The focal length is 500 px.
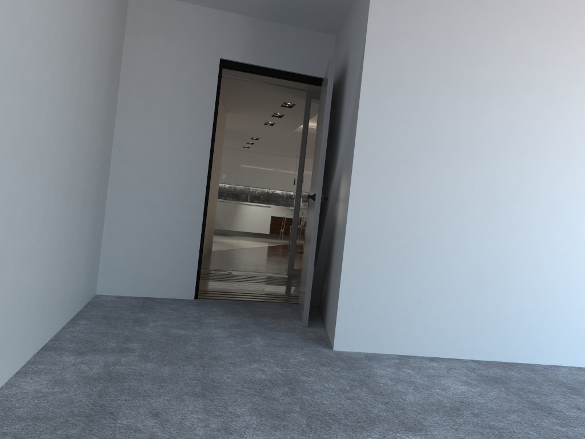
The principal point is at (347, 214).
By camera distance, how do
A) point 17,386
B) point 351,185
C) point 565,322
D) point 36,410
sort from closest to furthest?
point 36,410 → point 17,386 → point 351,185 → point 565,322

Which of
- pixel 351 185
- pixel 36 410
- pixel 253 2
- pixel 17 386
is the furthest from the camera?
pixel 253 2

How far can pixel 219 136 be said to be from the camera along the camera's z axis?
8.40 m

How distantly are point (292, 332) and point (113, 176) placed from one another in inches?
78.6

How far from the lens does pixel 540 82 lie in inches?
131

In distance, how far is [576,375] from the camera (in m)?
3.15

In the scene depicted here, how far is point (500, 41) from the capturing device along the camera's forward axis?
3295 millimetres

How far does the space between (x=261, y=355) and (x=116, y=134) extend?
93.3 inches

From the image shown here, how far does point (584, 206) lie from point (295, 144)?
9.40 m

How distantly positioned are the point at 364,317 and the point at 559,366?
1355 millimetres

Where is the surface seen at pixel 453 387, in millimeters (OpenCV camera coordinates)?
(556, 914, 2651)

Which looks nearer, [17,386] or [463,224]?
[17,386]

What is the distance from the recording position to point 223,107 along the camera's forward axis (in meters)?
8.51

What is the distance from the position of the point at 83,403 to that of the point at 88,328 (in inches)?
47.1

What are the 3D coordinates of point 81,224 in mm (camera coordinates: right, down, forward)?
(-1719, 67, 3251)

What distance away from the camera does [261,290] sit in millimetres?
5221

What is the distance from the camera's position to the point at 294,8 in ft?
13.5

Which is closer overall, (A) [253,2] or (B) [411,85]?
(B) [411,85]

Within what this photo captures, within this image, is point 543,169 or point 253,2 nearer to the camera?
point 543,169

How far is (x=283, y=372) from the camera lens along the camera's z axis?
260 centimetres

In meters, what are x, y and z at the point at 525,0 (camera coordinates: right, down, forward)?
(1.17, -1.41, 3.32)

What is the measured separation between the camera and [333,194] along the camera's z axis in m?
3.92

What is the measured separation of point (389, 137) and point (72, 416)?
87.7 inches
